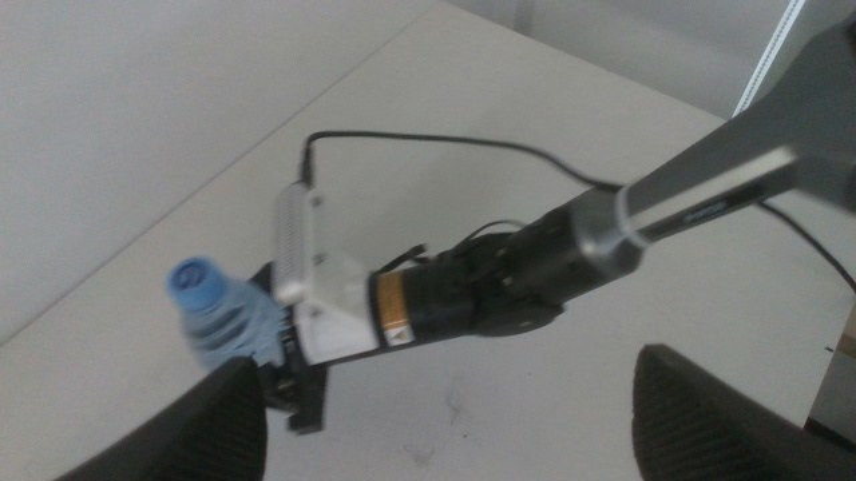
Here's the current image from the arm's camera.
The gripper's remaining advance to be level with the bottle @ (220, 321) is 28.0 cm.
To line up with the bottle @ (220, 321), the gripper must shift left.
